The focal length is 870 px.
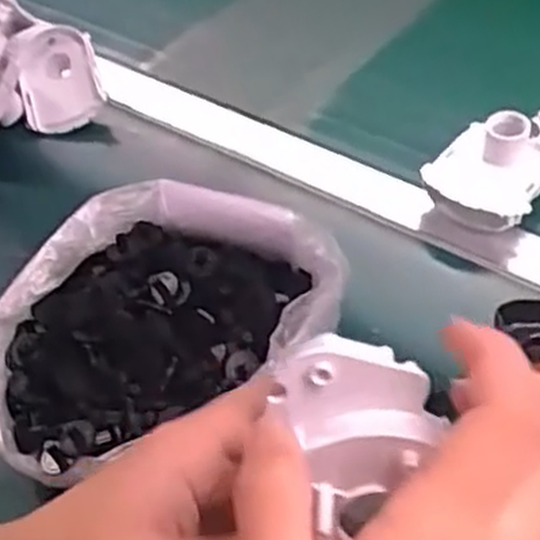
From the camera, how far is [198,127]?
664 mm

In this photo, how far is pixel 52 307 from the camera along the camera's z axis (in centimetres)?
47.4

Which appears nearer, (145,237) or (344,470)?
(344,470)

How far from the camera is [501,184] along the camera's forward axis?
1.873 feet

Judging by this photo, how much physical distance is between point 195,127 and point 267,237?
205mm

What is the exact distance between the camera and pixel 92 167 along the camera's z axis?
2.205ft

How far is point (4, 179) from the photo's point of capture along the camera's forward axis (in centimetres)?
64.3

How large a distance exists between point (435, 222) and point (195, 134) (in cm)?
19.7

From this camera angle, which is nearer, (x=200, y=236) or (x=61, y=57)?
(x=200, y=236)

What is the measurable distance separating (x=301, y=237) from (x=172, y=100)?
0.247 m

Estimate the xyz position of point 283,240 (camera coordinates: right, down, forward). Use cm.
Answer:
(0.7, -1.6, 48.7)

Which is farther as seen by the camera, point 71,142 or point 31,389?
point 71,142

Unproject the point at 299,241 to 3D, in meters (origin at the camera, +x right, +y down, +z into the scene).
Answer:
(0.016, -0.016, 0.484)

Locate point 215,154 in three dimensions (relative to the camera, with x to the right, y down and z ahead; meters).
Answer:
(-0.041, -0.087, 0.660)

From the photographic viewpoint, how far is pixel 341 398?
243 mm

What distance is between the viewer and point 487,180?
1.868ft

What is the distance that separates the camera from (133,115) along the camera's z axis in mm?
675

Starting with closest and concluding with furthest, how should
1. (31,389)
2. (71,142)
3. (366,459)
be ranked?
(366,459) → (31,389) → (71,142)

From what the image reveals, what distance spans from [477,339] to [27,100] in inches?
20.49

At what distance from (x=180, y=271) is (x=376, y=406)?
253 mm

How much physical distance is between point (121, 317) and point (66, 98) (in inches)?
11.01

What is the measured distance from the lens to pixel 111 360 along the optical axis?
0.454 meters

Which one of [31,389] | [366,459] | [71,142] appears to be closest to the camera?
[366,459]
